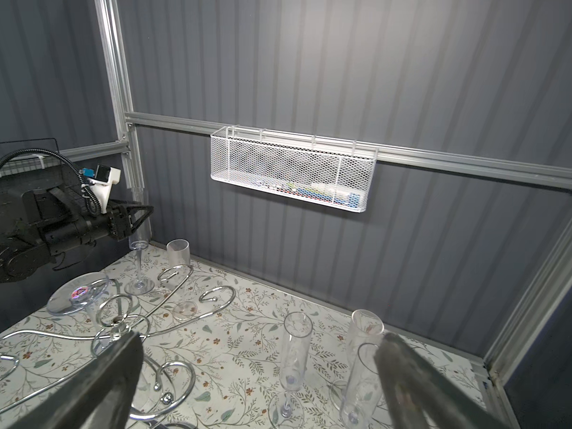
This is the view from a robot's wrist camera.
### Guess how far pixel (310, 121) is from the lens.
61.6 cm

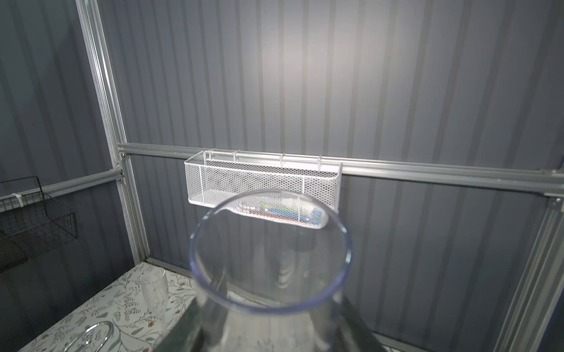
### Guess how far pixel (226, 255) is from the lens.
7.7 cm

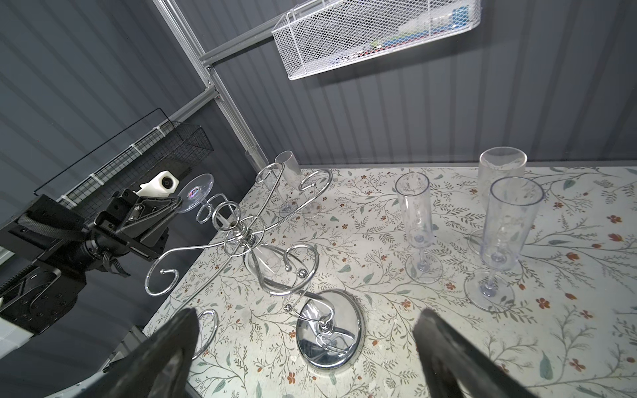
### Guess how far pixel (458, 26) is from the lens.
36.5 cm

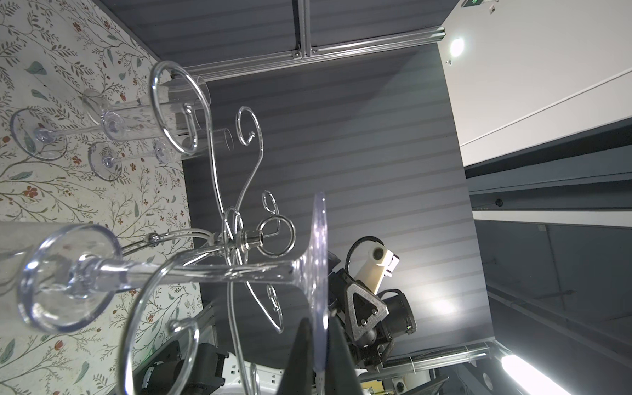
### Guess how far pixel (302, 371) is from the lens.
6.7 cm

